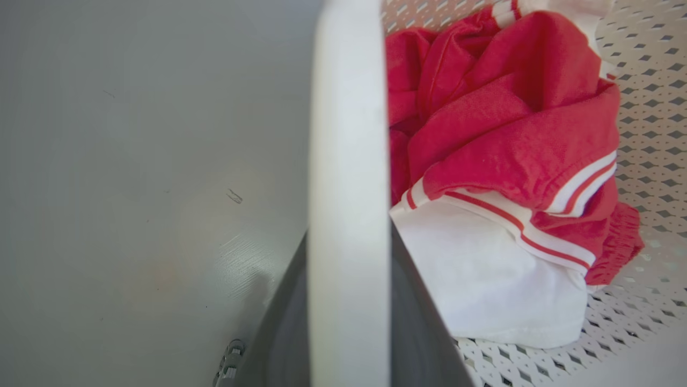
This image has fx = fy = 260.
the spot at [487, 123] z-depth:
0.126 m
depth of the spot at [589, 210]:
0.124 m
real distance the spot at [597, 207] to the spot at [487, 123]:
0.068 m
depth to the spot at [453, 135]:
0.134 m
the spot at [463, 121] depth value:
0.132 m
